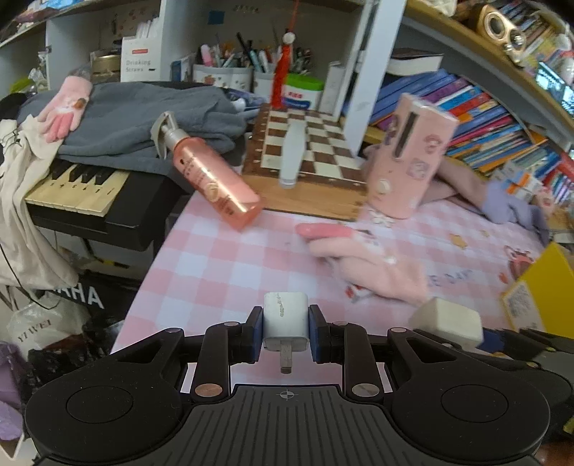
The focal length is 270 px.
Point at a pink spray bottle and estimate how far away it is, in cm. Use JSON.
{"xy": [212, 182], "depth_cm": 24.4}
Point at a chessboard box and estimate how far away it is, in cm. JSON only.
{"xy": [308, 172], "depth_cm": 29.0}
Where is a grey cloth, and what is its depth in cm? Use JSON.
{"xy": [143, 118], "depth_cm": 28.7}
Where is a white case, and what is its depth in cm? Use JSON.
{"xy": [292, 157], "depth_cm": 28.6}
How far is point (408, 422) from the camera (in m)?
0.05
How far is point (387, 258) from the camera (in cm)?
24.9
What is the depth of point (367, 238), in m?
0.25
